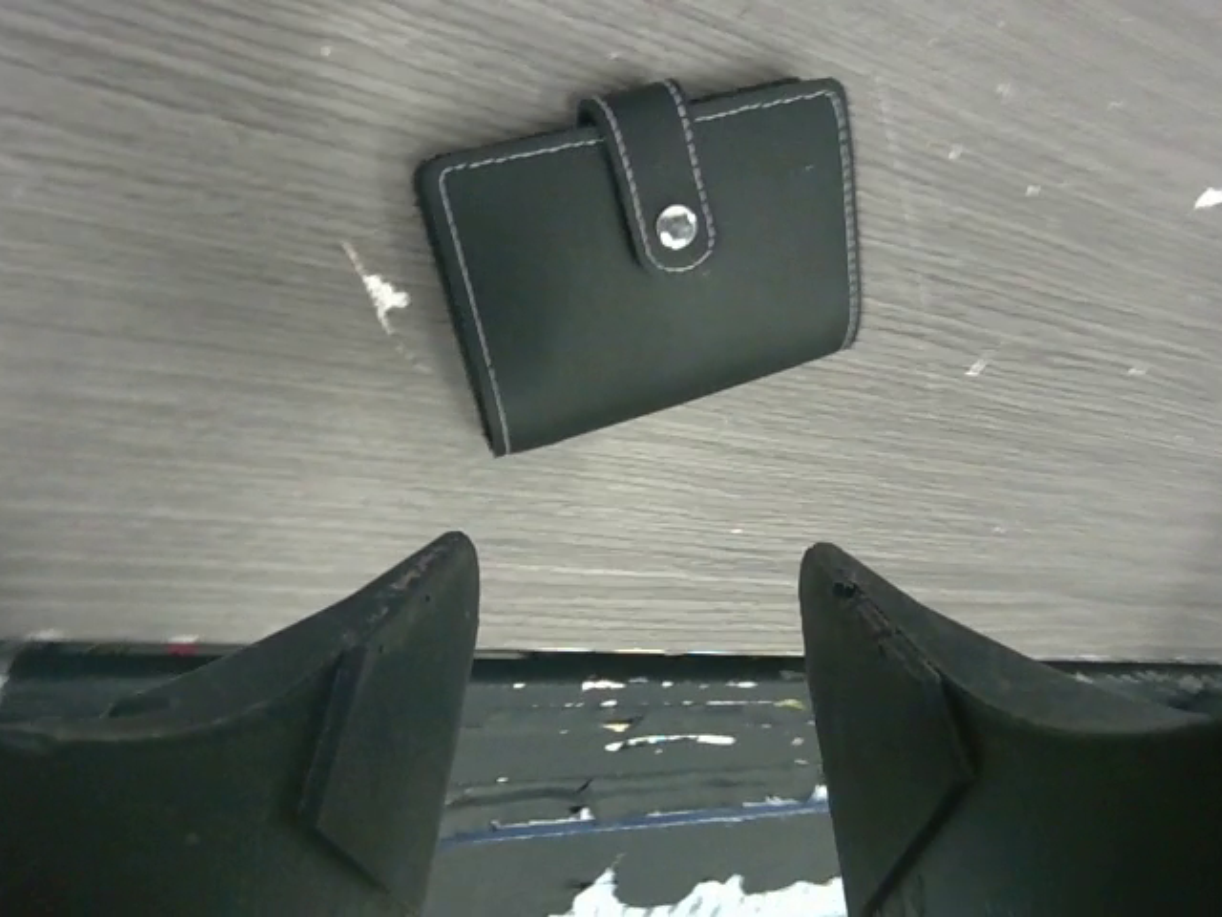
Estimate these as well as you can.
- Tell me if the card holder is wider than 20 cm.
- no
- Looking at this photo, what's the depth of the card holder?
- about 18.6 cm
